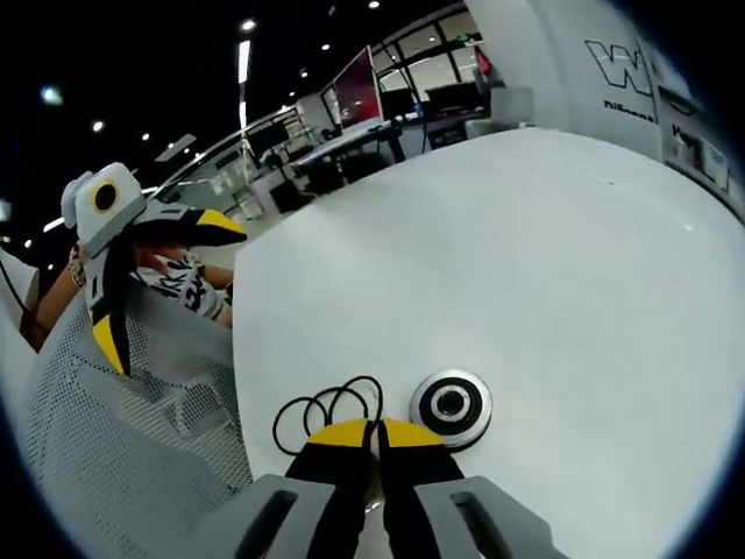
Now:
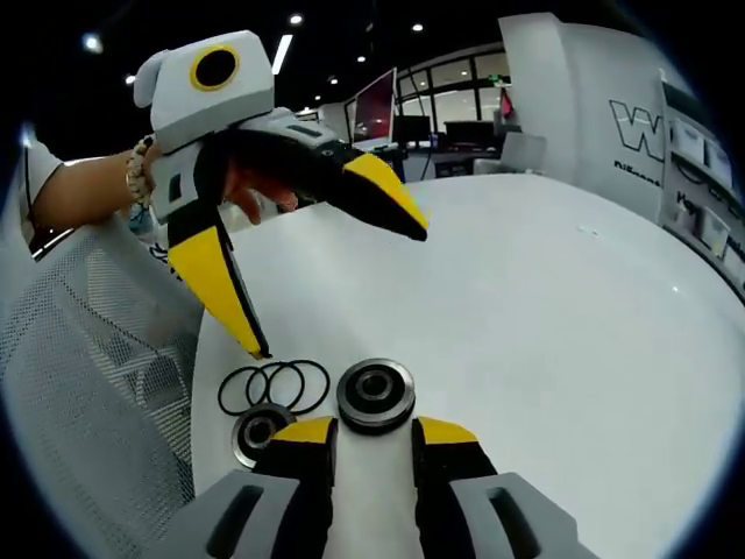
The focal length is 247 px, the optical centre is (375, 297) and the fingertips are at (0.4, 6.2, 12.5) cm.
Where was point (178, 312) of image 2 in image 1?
[206, 347]
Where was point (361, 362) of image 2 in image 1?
[430, 377]
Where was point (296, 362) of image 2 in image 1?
[350, 383]
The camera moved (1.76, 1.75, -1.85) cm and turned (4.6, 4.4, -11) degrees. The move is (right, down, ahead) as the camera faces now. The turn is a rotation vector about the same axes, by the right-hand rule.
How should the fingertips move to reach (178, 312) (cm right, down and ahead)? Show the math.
Match in image 1: (206, 347)
Lens distortion: significant, but it mostly cancels in the depth
Without the rotation = (206, 347) rotated by (-4.6, -4.4, 11) degrees = (165, 334)
Parallax in y = 334 − 312 = 22 px
Pixels from centre = 334 − 297 = 37 px
Depth = (focal length × move down − pixels from centre × move ahead) / parallax = (247 × 1.75 − 37 × (-1.85)) / 22 = (432.25 − (-68.45)) / 22 = 500.7 / 22 = 22.8 cm
Right of the camera ≈ -23.7 cm
Down from the camera ≈ 1.9 cm
Offset = (right, down, depth) − fingertips = (-23.7, 1.9, 22.8) − (0.4, 6.2, 12.5) = (-24.1, -4.3, 10.3) cm
Between the fingers? no
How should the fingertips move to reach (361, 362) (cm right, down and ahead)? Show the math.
Match in image 1: (430, 377)
Lens distortion: small
Without the rotation = (430, 377) rotated by (-4.6, -4.4, 11) degrees = (393, 406)
Parallax in y = 406 − 362 = 44 px
Pixels from centre = 406 − 297 = 109 px
Depth = (focal length × move down − pixels from centre × move ahead) / parallax = (247 × 1.75 − 109 × (-1.85)) / 44 = (432.25 − (-201.65)) / 44 = 633.9 / 44 = 14.4 cm
Right of the camera = (x − centre x) × depth / focal length = (361 − 375) × 14.4 / 247 = -0.8 cm
Down from the camera = (y − centre y) × depth / focal length = (362 − 297) × 14.4 / 247 = 3.8 cm
Offset = (right, down, depth) − fingertips = (-0.8, 3.8, 14.4) − (0.4, 6.2, 12.5) = (-1.2, -2.4, 1.9) cm
Between the fingers? no
